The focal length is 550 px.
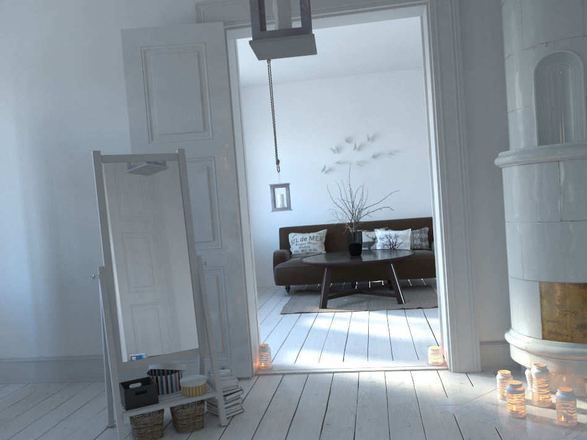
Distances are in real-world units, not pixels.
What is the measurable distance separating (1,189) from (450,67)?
3187 millimetres

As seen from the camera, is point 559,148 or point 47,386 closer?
point 559,148

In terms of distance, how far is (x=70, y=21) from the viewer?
3.80m

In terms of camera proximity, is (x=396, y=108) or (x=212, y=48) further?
(x=396, y=108)

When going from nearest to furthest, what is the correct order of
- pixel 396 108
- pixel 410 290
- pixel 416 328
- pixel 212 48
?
pixel 212 48 → pixel 416 328 → pixel 410 290 → pixel 396 108

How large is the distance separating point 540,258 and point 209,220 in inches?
78.3

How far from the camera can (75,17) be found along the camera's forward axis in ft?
12.4

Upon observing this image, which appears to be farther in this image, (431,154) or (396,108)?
(396,108)

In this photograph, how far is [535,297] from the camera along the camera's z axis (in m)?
2.96

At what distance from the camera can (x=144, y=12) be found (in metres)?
3.72

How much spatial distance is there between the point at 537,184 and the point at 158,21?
2.60 m

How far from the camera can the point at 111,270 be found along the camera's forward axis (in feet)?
9.21

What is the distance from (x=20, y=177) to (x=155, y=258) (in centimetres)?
164

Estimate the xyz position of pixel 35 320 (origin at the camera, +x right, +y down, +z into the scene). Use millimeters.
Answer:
(-1859, 726, 3928)

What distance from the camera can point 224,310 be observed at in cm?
362

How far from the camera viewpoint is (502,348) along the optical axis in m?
3.47

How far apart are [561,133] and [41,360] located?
3684 millimetres

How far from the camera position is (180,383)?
2876 millimetres

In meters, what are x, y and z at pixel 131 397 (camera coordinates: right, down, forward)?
(-0.81, 0.89, 2.73)

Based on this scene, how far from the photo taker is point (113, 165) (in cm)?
288

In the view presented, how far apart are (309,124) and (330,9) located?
407 cm

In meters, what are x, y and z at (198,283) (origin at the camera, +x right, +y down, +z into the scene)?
(-0.52, 0.35, 3.00)

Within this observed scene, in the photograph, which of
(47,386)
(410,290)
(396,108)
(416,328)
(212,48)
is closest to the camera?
(212,48)
